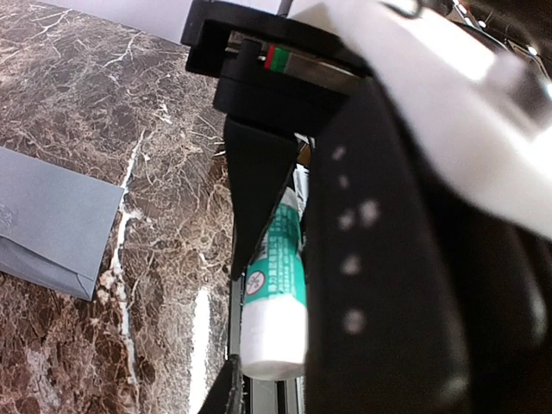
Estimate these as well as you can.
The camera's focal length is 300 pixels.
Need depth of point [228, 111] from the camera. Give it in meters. 0.071 meters
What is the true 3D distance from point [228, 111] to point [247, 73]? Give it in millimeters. 11 millimeters
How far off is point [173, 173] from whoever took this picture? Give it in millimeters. 288 millimeters
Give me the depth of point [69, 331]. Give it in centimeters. 15.1 centimeters
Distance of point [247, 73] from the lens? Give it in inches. 2.6 inches
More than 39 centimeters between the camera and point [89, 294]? nope
